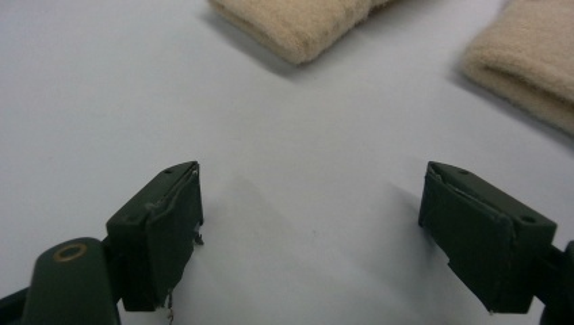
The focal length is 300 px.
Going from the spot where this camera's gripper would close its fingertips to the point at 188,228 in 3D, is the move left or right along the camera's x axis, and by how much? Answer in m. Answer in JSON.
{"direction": "left", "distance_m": 0.035}

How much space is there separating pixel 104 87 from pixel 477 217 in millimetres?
150

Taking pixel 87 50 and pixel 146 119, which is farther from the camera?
pixel 87 50

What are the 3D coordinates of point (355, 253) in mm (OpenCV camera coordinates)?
(23, 31, 98)

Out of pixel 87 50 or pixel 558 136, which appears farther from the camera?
pixel 87 50

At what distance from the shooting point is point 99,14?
0.525 ft

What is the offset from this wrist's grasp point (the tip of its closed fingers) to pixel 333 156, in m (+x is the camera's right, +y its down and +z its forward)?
(0.010, -0.009, 0.004)

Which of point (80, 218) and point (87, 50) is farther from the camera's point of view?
point (87, 50)

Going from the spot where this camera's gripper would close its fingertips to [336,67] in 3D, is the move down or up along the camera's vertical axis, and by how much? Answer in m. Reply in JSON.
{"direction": "up", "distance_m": 0.052}

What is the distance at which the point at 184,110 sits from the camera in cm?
12.7

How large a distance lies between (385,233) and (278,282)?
0.04 m

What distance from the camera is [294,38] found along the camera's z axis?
125 millimetres

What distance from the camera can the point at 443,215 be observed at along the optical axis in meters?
0.08

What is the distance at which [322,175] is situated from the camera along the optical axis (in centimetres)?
11.2

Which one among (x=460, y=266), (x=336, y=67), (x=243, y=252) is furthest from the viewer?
(x=336, y=67)

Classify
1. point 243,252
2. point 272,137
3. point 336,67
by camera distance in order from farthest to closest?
point 336,67 → point 272,137 → point 243,252

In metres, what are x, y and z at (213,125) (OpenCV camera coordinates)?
(-0.031, -0.015, 0.123)

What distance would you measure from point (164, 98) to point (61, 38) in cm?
7.3

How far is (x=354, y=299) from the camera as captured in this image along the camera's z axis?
91 millimetres

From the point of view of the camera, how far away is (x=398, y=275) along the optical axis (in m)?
0.10

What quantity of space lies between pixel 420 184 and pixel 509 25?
0.286 ft

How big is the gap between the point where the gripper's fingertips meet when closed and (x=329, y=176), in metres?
0.008

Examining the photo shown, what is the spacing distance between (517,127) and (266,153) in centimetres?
10.7

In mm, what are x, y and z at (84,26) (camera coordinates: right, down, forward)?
(-107, -72, 155)

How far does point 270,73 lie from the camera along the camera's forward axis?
138 mm

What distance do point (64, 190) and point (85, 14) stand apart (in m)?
0.11

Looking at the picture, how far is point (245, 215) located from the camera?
0.10 meters
